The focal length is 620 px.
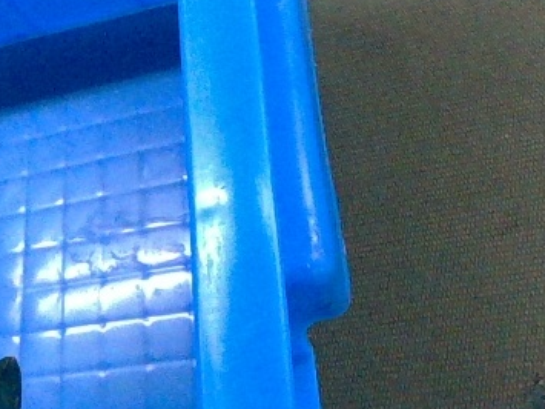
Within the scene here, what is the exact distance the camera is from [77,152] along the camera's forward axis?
30.7 centimetres

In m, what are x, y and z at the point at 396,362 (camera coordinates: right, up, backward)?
(0.049, -0.063, -0.249)

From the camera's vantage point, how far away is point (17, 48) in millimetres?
335

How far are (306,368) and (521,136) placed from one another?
0.22 meters

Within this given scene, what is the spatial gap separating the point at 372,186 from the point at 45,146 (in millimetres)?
166

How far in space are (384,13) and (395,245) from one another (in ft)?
0.41

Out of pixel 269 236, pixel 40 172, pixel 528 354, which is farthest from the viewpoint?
pixel 40 172

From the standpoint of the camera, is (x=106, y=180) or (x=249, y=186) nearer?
(x=249, y=186)

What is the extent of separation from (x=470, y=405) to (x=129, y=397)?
0.450 ft

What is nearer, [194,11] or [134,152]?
[194,11]

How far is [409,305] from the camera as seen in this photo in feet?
0.85

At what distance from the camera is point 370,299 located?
0.857ft

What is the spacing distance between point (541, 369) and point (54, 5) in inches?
10.93

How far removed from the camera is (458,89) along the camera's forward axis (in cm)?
29.5

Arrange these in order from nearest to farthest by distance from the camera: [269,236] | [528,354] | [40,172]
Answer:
1. [269,236]
2. [528,354]
3. [40,172]

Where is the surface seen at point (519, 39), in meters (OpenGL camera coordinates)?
(0.114, 0.076, -0.301)

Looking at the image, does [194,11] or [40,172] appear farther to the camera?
[40,172]

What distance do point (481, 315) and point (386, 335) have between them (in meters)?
0.04

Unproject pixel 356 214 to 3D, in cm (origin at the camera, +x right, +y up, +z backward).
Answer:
(3.7, -0.5, -27.8)

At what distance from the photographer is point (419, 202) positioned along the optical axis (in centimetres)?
27.5

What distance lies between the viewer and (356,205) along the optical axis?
0.28m

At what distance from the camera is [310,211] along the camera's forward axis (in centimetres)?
11.4

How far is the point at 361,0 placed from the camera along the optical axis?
0.33 metres
